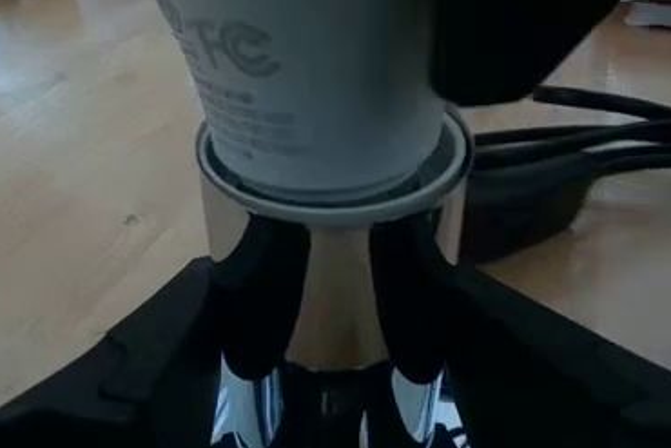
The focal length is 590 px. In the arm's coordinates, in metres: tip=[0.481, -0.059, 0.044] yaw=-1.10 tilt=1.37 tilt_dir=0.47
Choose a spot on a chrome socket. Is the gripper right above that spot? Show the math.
Chrome socket: pixel (327, 303)
Where the gripper would land: (329, 432)
Offset right in the picture ≈ -0.002 m
Offset up in the picture ≈ -0.020 m, ignoring height (the point only appears above the landing spot because of the viewpoint)
Picture right, in the arm's axes = (cos(yaw), sin(yaw)) = (cos(-1.10), sin(-1.10)) = (0.454, -0.891)
Picture up, in the arm's axes = (-sin(yaw), cos(yaw)) = (0.891, 0.454)
Move = offset right × picture right + offset up × picture up = -0.002 × (0.454, -0.891) + (-0.020) × (0.891, 0.454) = (-0.019, -0.007) m
Goal = tip + move = (0.481, -0.059) + (-0.019, -0.007) = (0.462, -0.066) m
Distance to move = √((-0.019)² + (-0.007)²) = 0.02025 m
Lined up (within 0.02 m)? 0.02025 ≥ 0.02, so no
